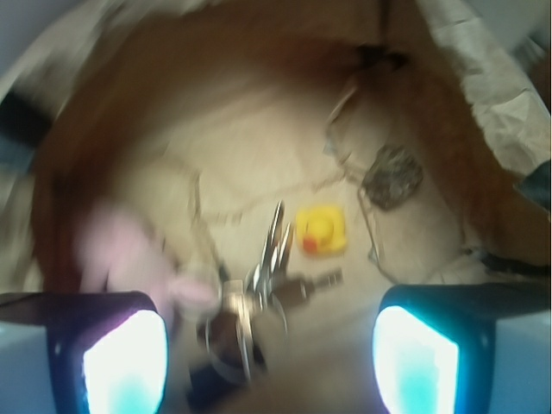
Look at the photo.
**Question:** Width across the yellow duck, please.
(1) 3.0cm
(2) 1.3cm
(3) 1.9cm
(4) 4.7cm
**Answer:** 1

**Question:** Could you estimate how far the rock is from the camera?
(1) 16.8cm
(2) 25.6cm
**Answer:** 1

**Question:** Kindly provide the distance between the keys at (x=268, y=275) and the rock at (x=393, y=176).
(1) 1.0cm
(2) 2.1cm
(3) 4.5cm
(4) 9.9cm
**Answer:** 4

